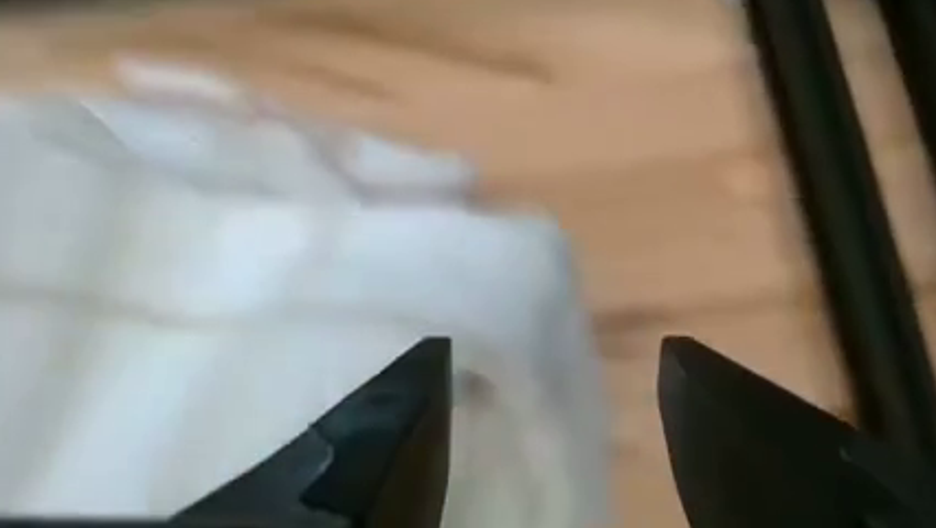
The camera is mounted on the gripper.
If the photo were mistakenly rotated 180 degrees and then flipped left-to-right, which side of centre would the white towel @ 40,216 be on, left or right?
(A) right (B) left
B
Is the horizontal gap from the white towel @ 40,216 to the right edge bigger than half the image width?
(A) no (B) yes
B
